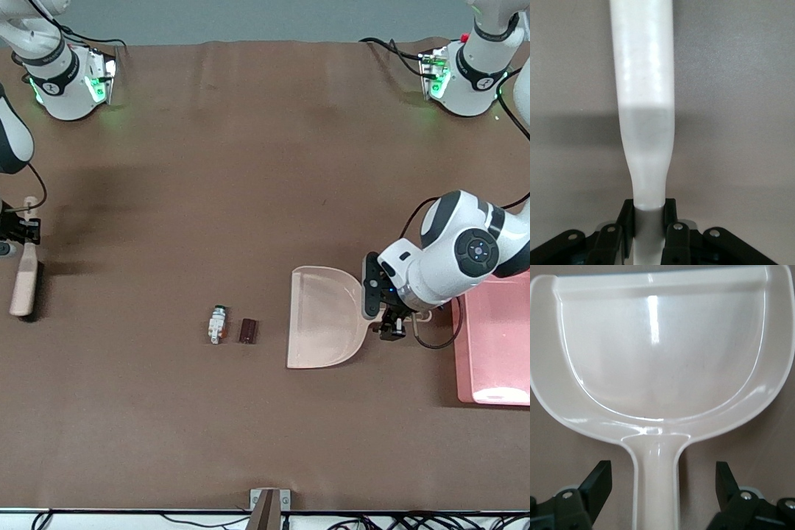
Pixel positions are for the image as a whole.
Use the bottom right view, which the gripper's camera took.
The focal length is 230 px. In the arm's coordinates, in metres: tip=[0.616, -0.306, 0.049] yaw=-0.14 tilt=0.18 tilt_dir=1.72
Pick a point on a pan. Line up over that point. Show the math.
Pan: at (658, 355)
Spot straight below the gripper: (664, 475)
Gap right in the picture ~ -0.008 m
Gap up in the picture ~ 0.103 m
Picture right, in the arm's axes = (cos(yaw), sin(yaw)) = (cos(-0.14), sin(-0.14)) = (0.990, -0.140)
Picture up, in the arm's axes = (-sin(yaw), cos(yaw)) = (0.140, 0.990)
Move = gap right * picture right + gap up * picture up = -0.008 * (0.990, -0.140) + 0.103 * (0.140, 0.990) = (0.007, 0.103) m
Goal = tip + move = (0.616, -0.306) + (0.007, 0.103) = (0.623, -0.203) m
Length of the move = sqrt(0.007**2 + 0.103**2) = 0.103 m
Lined up already (within 0.02 m)? 0.103 >= 0.02, so no
